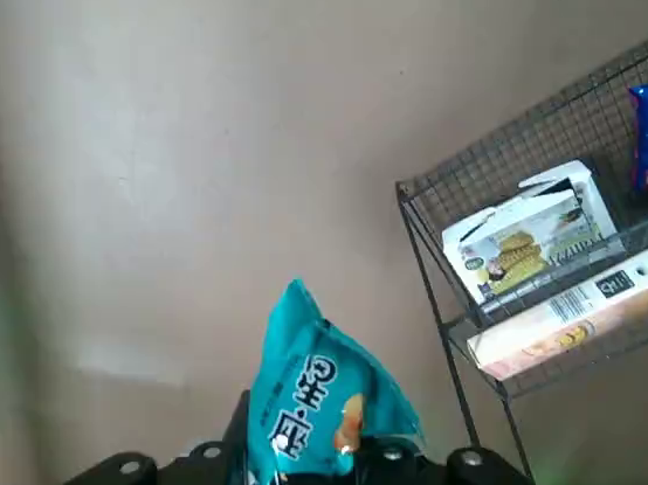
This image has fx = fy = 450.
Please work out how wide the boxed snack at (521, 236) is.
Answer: Roughly 82 millimetres
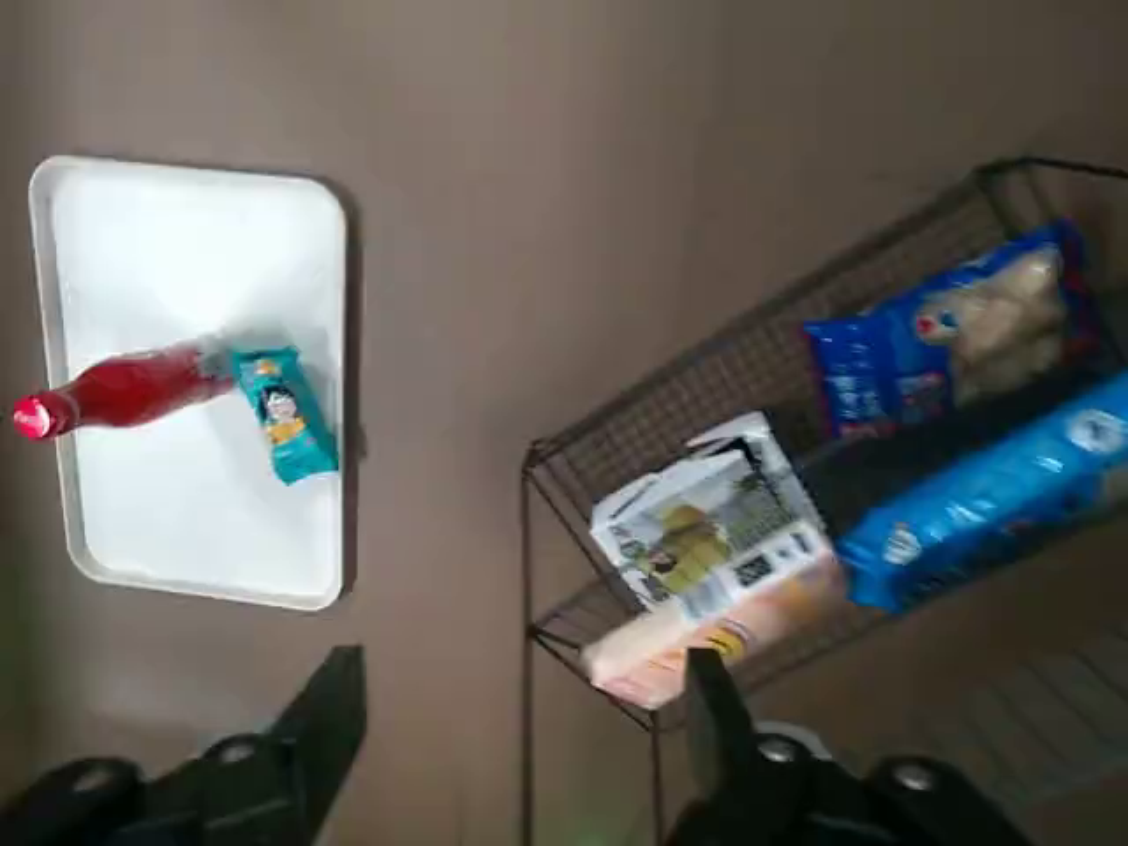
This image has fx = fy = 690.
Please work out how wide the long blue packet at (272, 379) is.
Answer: Roughly 47 millimetres
